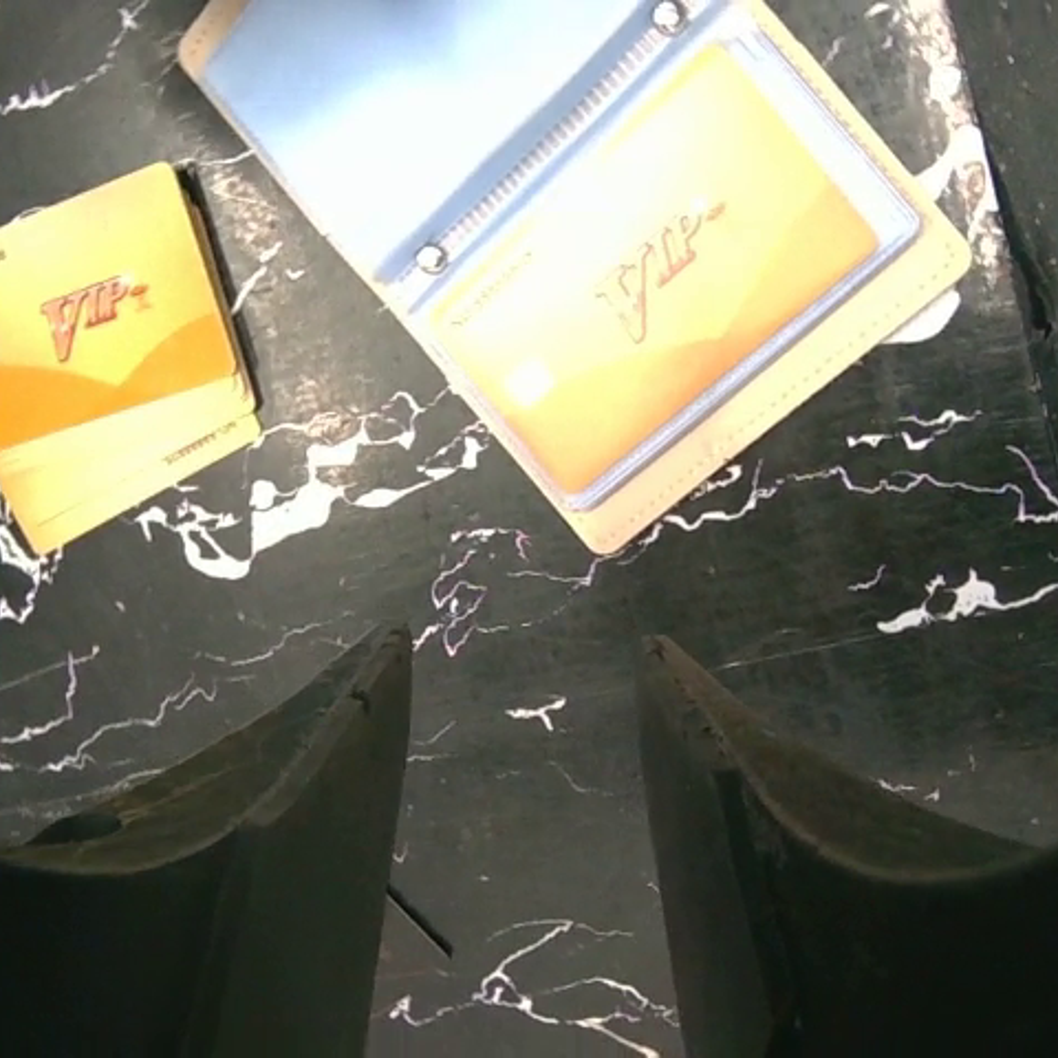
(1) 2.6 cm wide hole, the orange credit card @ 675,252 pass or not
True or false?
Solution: False.
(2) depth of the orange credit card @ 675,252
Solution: About 203 mm.
